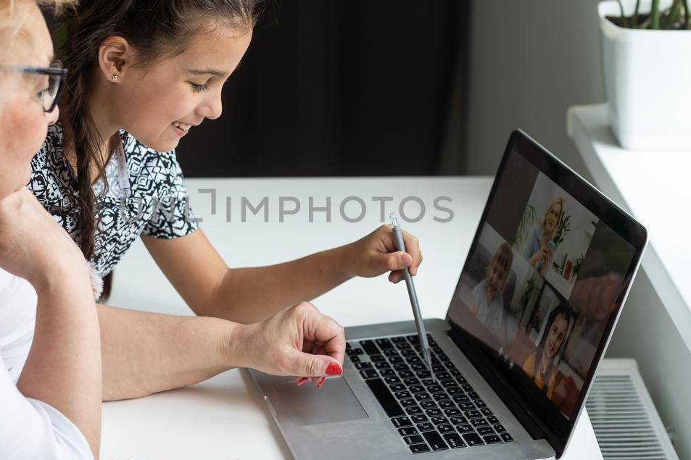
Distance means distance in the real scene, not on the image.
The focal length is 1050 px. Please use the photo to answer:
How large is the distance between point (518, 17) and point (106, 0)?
4.59 ft

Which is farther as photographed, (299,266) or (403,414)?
(299,266)

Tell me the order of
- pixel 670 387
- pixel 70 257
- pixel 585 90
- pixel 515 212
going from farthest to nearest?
pixel 585 90 → pixel 670 387 → pixel 515 212 → pixel 70 257

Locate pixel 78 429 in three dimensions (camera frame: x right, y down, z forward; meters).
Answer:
(-0.22, 0.17, 0.87)

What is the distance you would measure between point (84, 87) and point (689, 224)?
754 mm

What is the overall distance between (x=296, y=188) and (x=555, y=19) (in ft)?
2.59

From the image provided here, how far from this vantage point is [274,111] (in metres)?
2.83

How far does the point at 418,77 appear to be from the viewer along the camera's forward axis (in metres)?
2.82

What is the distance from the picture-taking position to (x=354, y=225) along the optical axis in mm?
1518

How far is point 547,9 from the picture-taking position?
217 centimetres

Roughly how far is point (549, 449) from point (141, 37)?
25.4 inches

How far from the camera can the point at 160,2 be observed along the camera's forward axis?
119cm

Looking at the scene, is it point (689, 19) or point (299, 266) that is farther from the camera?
point (689, 19)

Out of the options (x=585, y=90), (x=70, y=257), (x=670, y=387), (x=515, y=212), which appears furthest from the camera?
(x=585, y=90)

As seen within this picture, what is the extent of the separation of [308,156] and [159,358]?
185cm

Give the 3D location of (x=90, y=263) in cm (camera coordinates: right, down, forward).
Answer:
(-32, 4, 129)

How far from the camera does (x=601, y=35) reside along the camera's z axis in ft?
5.24

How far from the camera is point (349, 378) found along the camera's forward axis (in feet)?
3.63

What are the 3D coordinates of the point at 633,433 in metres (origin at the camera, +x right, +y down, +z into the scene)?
(0.34, 0.24, 1.28)

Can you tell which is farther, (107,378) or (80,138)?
(80,138)

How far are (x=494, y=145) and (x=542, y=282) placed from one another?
164 cm

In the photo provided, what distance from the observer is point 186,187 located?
163 centimetres

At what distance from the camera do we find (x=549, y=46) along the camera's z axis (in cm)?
216
